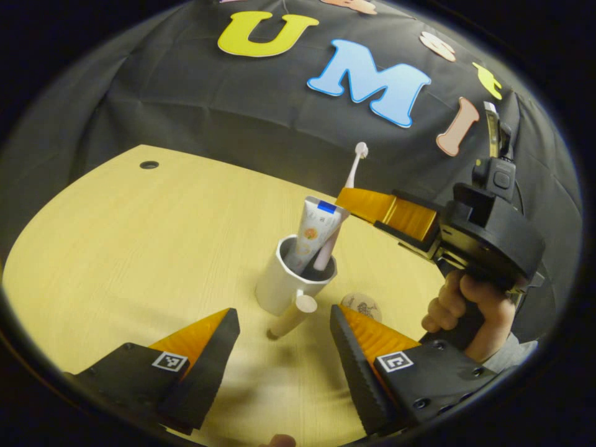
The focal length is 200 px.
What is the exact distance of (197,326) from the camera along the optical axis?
0.100 meters

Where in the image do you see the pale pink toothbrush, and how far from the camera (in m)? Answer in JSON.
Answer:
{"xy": [326, 252], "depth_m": 0.217}

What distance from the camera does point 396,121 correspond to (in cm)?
52.1

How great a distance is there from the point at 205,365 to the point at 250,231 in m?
0.323

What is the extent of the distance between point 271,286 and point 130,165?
0.537 m

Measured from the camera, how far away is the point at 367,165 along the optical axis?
63.1cm

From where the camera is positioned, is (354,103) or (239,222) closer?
(239,222)

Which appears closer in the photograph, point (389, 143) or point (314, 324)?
point (314, 324)

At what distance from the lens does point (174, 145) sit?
53.9 centimetres

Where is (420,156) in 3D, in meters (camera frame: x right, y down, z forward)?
(0.457, -0.284, 0.596)

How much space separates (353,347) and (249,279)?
0.745 feet

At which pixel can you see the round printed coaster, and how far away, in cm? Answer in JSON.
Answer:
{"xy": [362, 305], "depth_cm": 32.6}

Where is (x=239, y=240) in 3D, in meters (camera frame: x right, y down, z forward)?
(-0.105, 0.034, 0.343)

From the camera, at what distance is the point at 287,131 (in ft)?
1.794

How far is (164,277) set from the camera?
0.218m

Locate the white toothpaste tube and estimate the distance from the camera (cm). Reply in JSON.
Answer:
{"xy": [311, 232], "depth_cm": 20.3}

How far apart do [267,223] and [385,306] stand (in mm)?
324

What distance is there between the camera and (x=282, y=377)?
0.171m

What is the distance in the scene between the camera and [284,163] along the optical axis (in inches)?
24.39

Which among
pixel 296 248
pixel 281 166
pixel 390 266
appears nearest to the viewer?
pixel 296 248

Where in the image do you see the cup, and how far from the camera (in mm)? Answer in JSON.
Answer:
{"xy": [287, 285], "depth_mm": 211}
